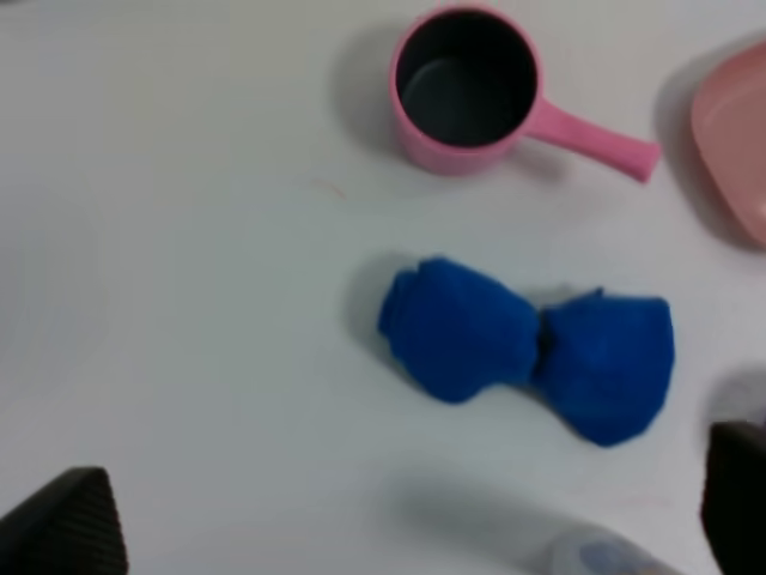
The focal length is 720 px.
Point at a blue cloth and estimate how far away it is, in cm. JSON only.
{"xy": [526, 346], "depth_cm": 40.1}
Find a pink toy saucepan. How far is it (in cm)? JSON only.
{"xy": [466, 90], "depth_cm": 45.1}
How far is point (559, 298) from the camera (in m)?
0.460
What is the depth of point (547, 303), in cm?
45.9
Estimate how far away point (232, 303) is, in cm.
45.8
